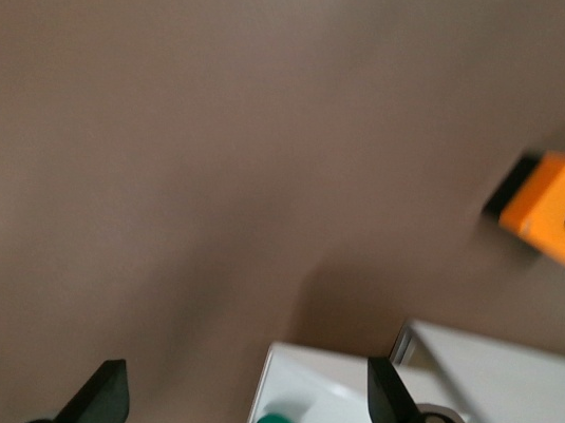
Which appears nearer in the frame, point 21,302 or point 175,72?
point 175,72

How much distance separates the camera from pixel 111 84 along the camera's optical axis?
0.36m

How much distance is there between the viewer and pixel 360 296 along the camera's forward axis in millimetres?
438

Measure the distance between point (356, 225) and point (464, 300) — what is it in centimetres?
15.2

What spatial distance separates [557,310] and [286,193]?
33.5cm

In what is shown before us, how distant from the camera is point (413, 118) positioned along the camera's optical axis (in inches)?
15.22

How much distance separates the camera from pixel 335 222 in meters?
0.41

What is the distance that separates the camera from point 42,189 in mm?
383

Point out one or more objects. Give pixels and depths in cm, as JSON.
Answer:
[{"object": "cabinet", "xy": [559, 210], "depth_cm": 35.8}]

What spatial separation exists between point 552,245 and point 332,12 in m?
0.28

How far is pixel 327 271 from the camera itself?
427mm

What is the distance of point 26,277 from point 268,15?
1.139 feet

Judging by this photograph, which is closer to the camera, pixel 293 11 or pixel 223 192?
pixel 293 11

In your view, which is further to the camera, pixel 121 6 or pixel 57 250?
pixel 57 250

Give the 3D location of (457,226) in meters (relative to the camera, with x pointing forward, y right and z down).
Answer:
(0.421, 0.180, 0.015)

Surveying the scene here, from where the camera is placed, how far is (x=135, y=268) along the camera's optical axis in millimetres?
413

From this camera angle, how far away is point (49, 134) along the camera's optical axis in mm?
369

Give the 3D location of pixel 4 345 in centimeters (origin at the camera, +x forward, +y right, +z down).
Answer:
(42.7, -29.8, 14.4)
